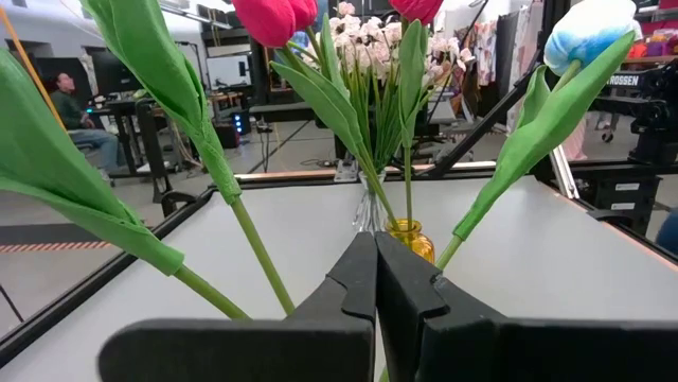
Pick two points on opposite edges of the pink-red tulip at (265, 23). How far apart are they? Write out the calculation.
Physical size ≈ 3.4 cm
Endpoints: (243, 23), (295, 23)
Apparent size = 295 - 243 = 52 px
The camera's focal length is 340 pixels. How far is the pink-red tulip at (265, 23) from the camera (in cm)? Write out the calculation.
Distance from the camera = focal length × physical size / apparent size = 340 × 3.4 / 52 = 22.2 cm
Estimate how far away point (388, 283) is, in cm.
8.4
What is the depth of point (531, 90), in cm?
18.8
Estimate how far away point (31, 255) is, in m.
2.542
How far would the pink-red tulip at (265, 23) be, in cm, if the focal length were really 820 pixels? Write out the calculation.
Distance from the camera = focal length × physical size / apparent size = 820 × 3.4 / 52 = 53.6 cm
